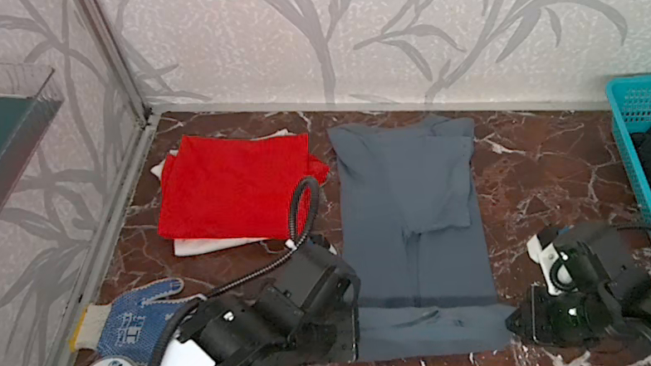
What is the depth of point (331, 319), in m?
0.70
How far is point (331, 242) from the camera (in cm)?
102.1
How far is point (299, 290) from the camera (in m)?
0.59
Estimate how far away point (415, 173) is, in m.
1.11
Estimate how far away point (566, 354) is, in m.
0.91
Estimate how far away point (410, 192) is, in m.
1.09
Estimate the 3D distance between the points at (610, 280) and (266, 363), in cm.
34.3
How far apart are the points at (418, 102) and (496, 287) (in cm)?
46.3
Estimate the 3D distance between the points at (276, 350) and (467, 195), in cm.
59.9
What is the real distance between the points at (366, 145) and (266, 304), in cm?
60.2
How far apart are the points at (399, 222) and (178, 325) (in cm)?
55.6
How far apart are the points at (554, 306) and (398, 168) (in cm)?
46.9
